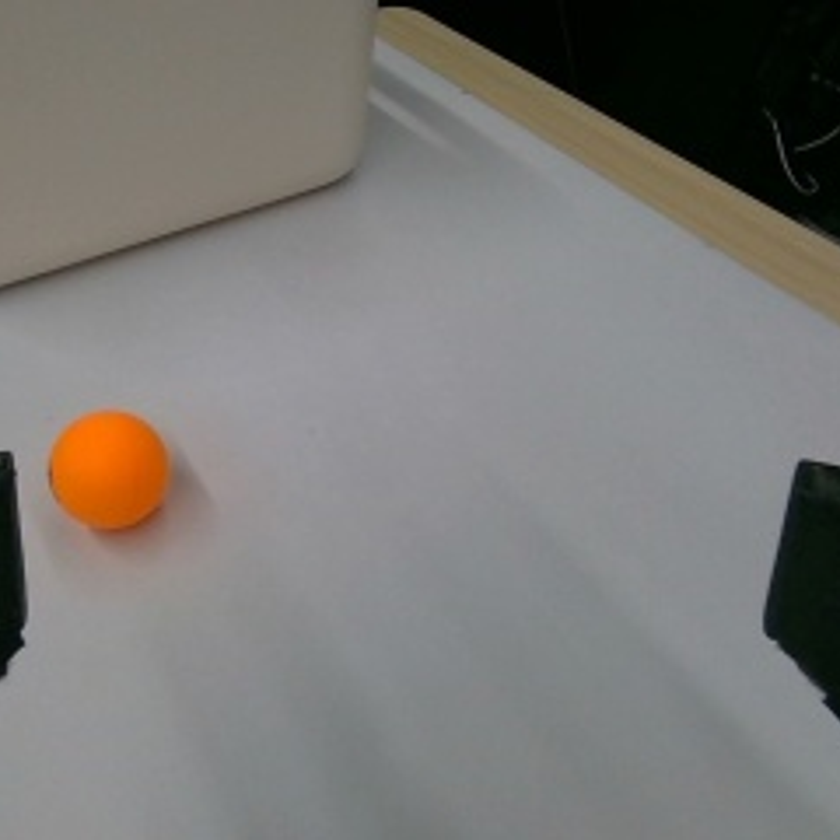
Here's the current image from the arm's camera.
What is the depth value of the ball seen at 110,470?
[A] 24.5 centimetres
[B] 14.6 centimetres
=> A
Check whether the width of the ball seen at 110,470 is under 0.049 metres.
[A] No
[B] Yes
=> B
